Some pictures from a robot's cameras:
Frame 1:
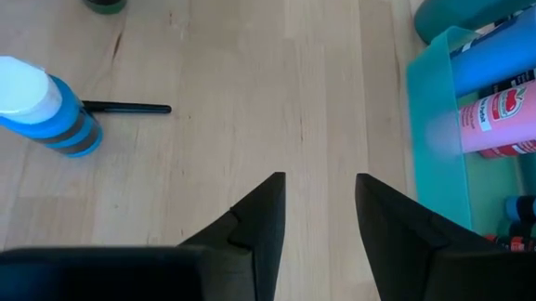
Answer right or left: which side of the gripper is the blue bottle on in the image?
right
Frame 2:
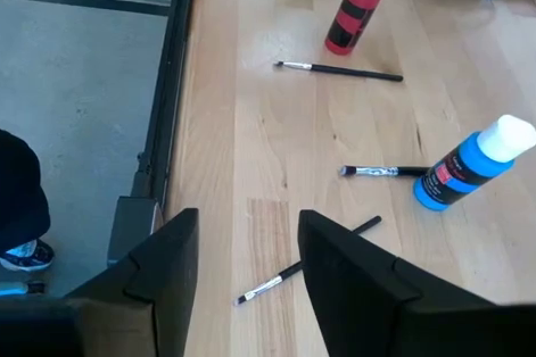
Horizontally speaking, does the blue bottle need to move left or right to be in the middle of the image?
left
